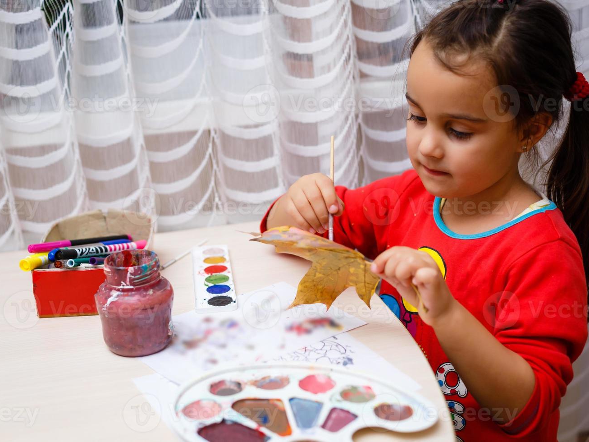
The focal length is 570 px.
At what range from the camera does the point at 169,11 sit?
975 millimetres

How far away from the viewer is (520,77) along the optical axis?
68 centimetres

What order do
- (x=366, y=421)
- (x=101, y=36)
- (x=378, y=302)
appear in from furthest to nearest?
(x=101, y=36), (x=378, y=302), (x=366, y=421)

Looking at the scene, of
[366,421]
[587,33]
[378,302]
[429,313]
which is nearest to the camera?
[366,421]

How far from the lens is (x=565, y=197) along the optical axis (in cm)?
82

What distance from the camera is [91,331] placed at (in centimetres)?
66

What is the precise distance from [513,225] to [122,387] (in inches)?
20.1

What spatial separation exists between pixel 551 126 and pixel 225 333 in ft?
1.62

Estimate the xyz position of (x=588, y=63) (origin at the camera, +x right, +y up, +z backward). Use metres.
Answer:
(0.59, 0.32, -1.16)

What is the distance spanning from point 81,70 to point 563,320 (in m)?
0.83

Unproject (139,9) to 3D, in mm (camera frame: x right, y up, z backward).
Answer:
(-260, 355, -962)

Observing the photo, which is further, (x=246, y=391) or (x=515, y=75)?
(x=515, y=75)

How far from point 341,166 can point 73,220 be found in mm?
503

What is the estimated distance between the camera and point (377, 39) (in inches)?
42.0

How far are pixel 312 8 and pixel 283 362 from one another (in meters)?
0.68

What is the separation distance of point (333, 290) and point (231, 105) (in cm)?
51

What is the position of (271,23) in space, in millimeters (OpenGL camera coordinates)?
(-41, 350, -1015)

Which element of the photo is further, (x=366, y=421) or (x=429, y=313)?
(x=429, y=313)

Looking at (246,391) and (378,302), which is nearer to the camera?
(246,391)

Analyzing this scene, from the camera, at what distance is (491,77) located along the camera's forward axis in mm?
666

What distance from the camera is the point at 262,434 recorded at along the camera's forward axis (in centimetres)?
48

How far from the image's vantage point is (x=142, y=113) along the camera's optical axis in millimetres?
1013

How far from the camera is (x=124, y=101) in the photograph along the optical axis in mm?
1003
